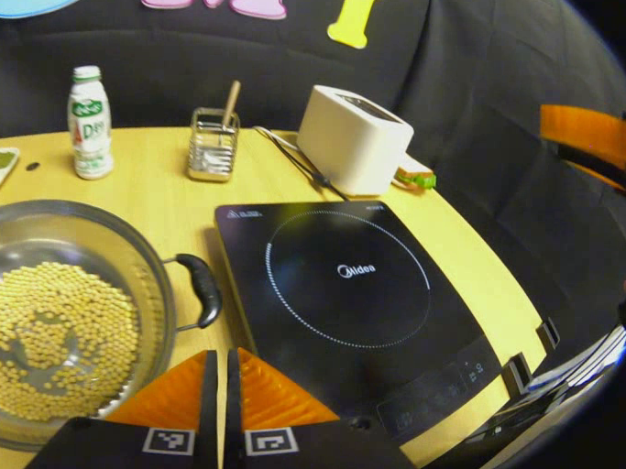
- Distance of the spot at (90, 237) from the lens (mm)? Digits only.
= 231
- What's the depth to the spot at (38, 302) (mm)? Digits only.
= 186
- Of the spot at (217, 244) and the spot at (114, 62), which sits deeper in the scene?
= spot at (114, 62)
